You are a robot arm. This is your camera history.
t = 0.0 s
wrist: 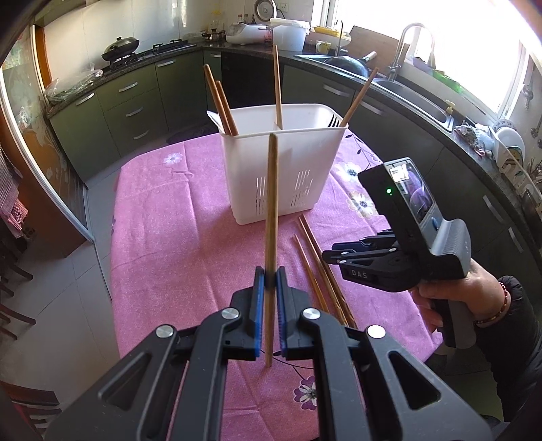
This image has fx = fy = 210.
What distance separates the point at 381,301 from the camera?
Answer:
25.5 centimetres.
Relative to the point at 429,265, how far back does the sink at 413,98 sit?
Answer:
63.0 centimetres.
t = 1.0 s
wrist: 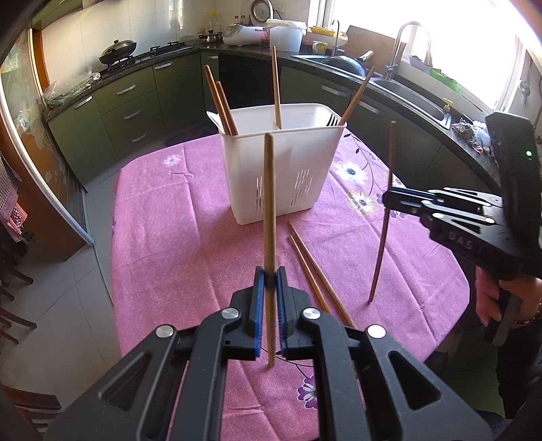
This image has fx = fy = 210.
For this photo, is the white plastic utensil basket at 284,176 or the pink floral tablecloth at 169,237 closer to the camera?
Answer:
The white plastic utensil basket.
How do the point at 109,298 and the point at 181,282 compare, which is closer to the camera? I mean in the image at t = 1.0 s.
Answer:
The point at 181,282.
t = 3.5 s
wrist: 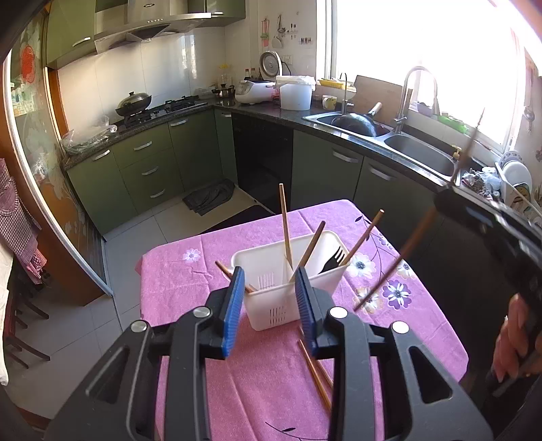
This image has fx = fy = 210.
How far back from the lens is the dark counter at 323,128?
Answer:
86.3 centimetres.
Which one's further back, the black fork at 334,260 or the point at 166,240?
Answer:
The point at 166,240.
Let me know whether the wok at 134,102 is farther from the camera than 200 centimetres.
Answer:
No.
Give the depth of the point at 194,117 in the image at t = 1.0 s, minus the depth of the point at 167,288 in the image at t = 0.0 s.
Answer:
137.4 centimetres.
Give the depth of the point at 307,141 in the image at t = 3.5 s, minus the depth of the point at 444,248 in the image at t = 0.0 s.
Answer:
83.4 centimetres.
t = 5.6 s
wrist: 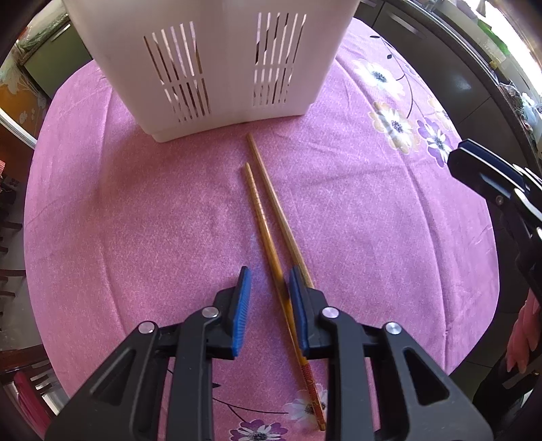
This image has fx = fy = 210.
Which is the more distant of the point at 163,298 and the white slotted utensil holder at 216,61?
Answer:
The point at 163,298.
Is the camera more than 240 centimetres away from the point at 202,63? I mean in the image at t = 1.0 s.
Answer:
No.
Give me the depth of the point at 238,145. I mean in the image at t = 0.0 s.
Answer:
18.8 centimetres.
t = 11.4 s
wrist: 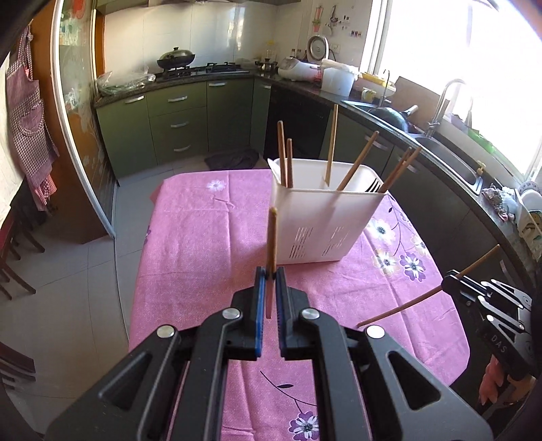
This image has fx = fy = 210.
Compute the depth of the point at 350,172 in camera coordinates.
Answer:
20.2 centimetres.
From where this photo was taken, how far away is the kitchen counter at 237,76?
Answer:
134.9 centimetres.
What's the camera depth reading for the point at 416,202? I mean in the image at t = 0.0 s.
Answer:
13.8 centimetres.
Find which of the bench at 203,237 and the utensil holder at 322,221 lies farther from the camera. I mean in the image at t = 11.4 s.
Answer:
The bench.
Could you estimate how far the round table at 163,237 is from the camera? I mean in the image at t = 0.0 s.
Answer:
29.2 centimetres.
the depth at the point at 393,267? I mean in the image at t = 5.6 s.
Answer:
13.9 centimetres.
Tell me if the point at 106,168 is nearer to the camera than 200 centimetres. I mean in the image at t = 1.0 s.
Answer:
Yes.
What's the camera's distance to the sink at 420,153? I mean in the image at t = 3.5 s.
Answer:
84.3 centimetres.
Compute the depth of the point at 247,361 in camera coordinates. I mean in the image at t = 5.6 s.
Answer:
11.8 centimetres.
